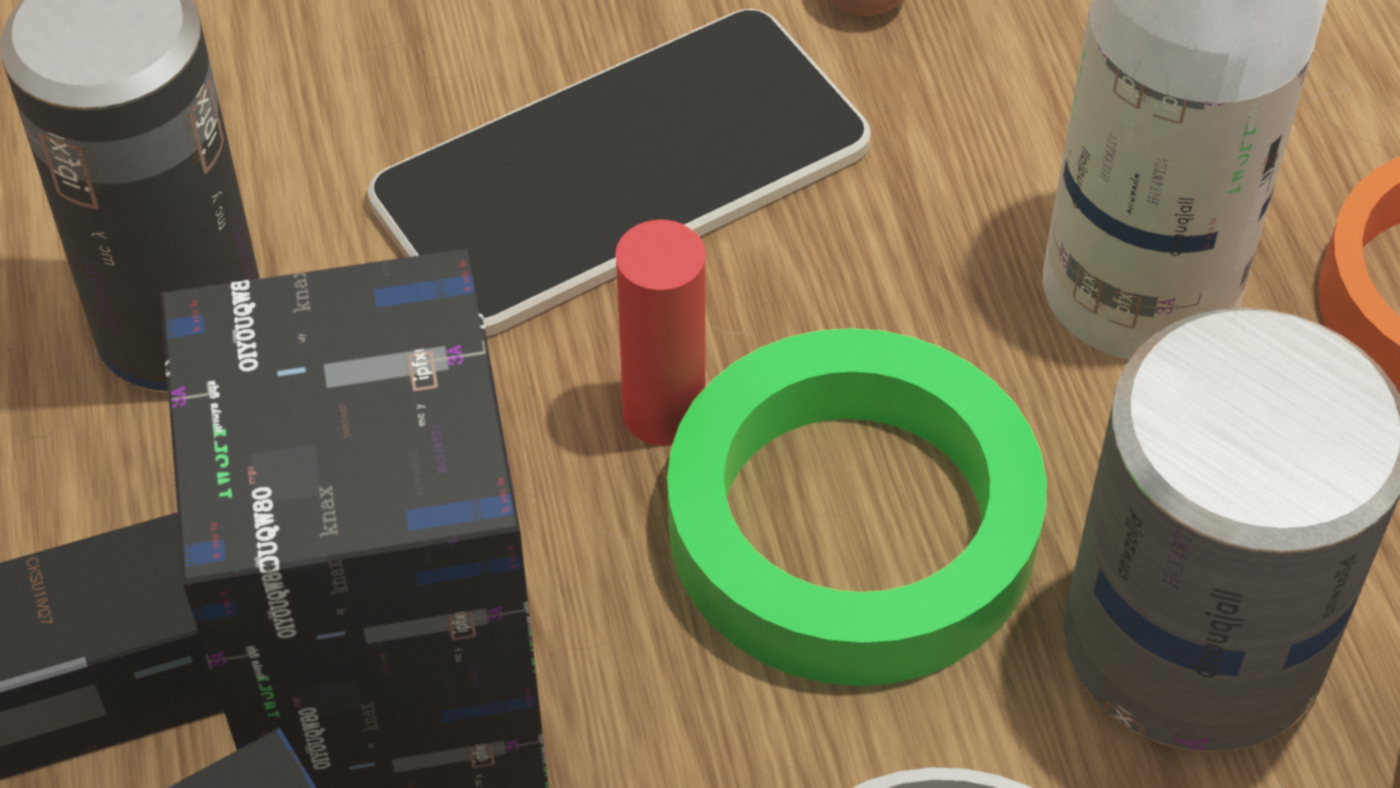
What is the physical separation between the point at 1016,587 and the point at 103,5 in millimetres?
296

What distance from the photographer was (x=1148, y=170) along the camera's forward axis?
0.687 m

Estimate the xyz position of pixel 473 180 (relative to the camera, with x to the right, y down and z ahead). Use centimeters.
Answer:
(-7.3, -6.8, 78.7)

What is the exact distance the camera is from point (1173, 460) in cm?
59.9

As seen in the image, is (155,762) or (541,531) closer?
(155,762)

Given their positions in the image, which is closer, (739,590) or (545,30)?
(739,590)

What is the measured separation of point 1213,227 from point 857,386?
11.3cm

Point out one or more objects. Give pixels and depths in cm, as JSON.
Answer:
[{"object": "can", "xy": [129, 162], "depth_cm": 65.9}]

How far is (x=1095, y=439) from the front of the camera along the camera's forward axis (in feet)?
2.417

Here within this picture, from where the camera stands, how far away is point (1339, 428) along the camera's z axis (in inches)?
23.79

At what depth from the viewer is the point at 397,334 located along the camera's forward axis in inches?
19.75

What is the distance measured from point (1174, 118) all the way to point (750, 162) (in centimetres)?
16.7

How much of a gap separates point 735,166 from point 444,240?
0.318 ft

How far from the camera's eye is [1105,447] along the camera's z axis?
2.041 feet

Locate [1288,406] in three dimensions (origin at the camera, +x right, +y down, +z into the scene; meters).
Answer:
(0.146, 0.003, 0.608)

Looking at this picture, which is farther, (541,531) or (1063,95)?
(1063,95)

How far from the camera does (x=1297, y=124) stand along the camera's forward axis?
0.812 meters

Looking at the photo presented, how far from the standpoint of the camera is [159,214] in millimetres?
679
